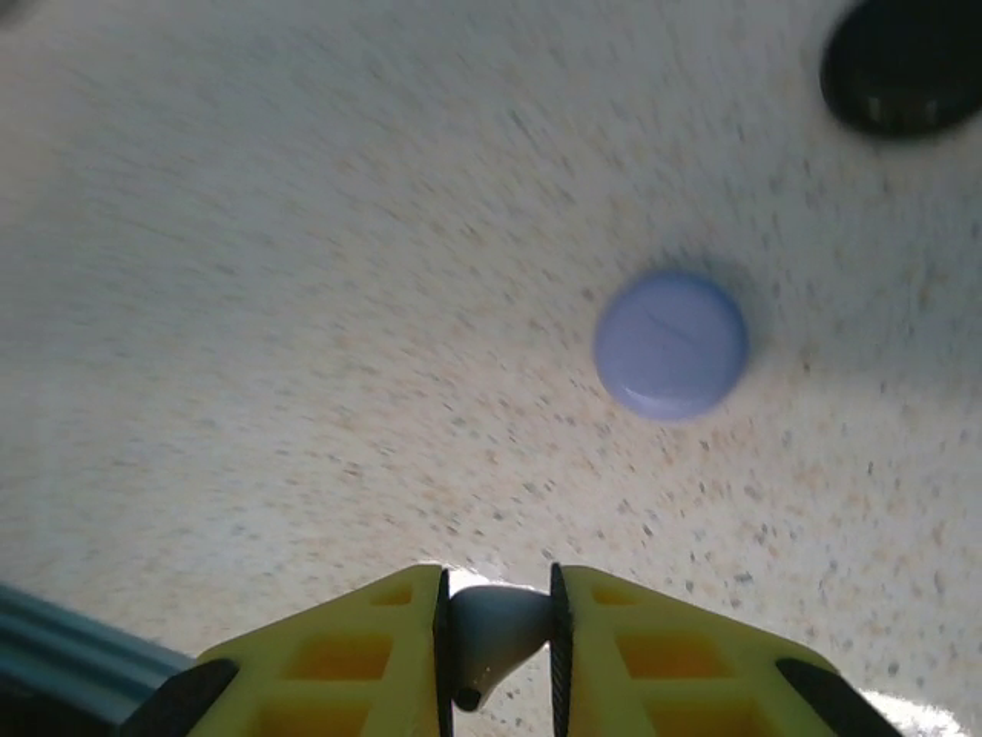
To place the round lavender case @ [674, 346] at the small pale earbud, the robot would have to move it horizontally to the left in the image.
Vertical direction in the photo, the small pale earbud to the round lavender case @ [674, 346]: up.
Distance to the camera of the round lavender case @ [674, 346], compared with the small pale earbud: farther.
